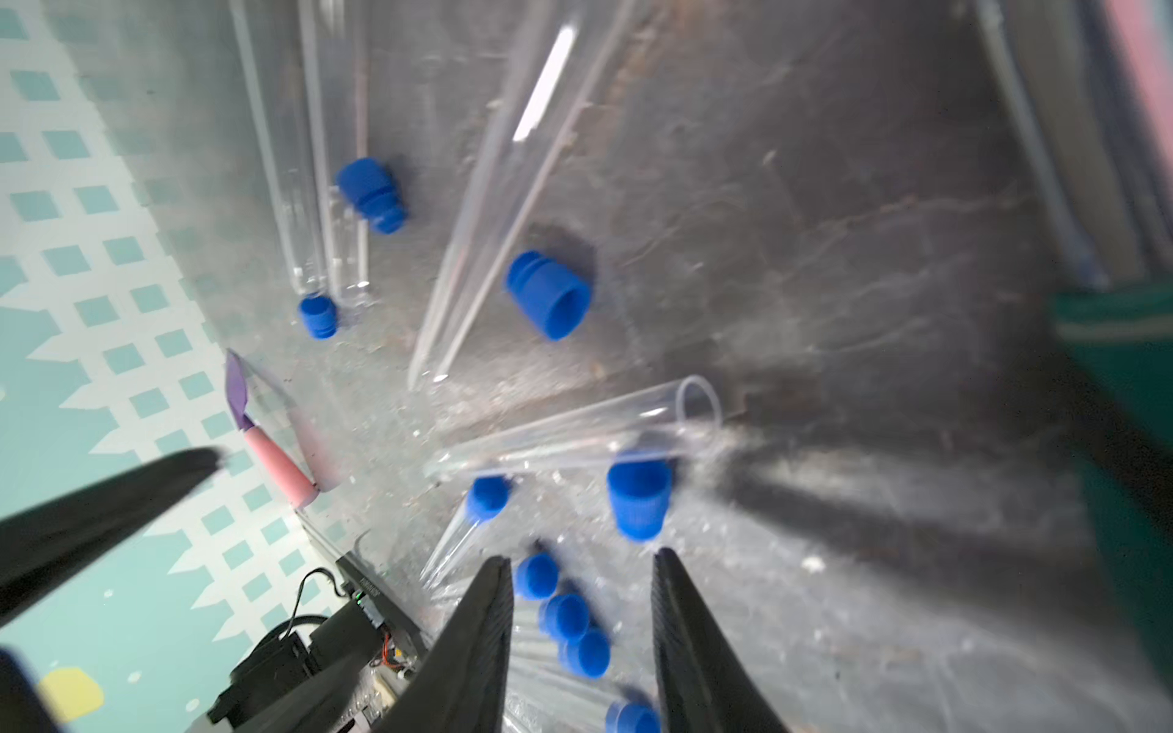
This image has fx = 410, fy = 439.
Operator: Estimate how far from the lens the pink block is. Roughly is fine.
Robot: 0.45 metres
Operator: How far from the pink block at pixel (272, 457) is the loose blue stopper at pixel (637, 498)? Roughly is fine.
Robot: 0.50 metres
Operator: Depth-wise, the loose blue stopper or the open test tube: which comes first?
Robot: the loose blue stopper
